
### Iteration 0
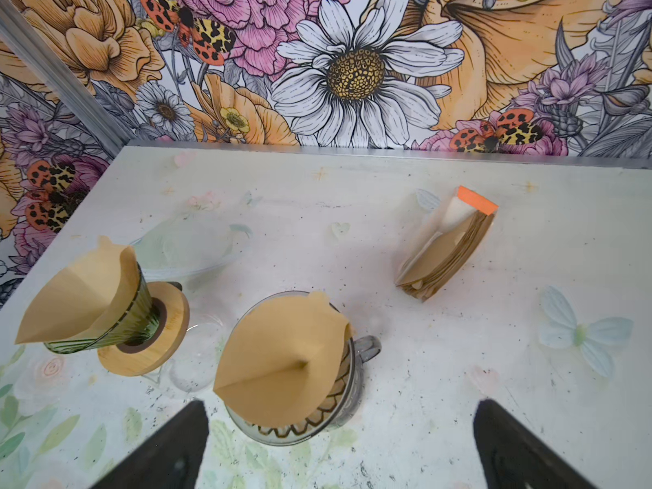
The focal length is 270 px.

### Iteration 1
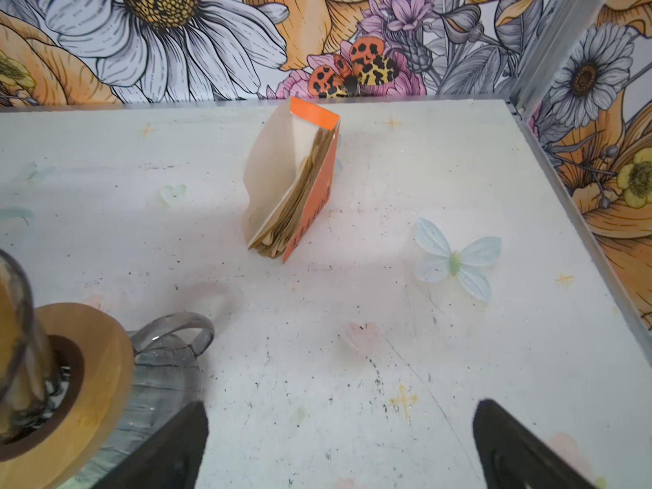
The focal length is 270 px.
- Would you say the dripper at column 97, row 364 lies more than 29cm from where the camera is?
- No
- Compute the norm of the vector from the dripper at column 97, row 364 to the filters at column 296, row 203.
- 18.3cm
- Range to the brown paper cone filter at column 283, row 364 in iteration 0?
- 26.0cm
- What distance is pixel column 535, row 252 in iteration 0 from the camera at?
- 40.3cm
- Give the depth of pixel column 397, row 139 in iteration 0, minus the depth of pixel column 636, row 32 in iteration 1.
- 23.8cm
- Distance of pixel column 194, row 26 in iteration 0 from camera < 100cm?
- Yes
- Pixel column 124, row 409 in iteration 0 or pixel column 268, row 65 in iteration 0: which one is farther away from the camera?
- Pixel column 268, row 65 in iteration 0
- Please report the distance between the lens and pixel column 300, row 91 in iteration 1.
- 49.8cm
